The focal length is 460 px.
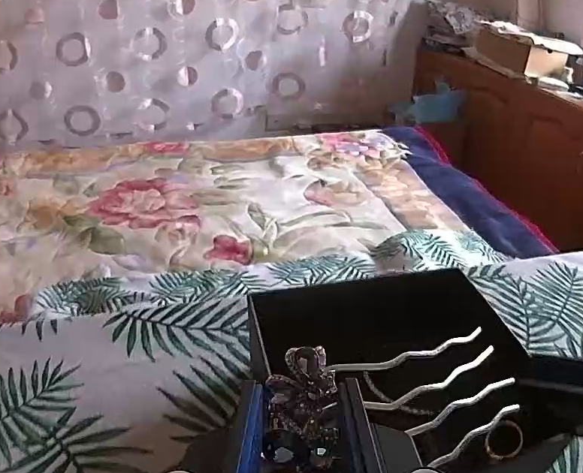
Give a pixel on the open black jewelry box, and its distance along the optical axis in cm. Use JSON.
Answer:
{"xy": [378, 305], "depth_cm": 25.5}

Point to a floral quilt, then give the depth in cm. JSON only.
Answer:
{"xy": [167, 211], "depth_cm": 100.4}

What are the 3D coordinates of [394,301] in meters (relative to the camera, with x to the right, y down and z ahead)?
(0.059, 0.036, 0.257)

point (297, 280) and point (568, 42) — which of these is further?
point (568, 42)

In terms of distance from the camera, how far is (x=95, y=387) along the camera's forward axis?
0.245 m

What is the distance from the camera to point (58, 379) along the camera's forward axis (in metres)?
0.248

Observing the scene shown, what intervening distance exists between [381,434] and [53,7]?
6.602 feet

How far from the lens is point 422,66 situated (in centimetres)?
208.3

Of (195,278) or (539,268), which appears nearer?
(539,268)

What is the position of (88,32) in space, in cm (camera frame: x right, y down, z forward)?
(-83.0, -85.3, 164.2)

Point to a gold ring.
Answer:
(503, 440)

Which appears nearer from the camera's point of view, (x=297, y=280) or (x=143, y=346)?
(x=143, y=346)

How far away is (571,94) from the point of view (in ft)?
4.632

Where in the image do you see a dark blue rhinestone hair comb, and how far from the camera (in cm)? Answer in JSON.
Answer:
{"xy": [310, 436], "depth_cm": 11.1}

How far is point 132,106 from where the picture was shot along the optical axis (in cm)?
186.7

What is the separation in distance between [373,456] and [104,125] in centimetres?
204.0

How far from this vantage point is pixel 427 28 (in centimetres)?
205.4

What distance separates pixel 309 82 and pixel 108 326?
1.922 m

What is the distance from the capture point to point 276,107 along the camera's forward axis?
2.070m

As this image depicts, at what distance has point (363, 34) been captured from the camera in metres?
1.975

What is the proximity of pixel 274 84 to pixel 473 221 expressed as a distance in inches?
50.29
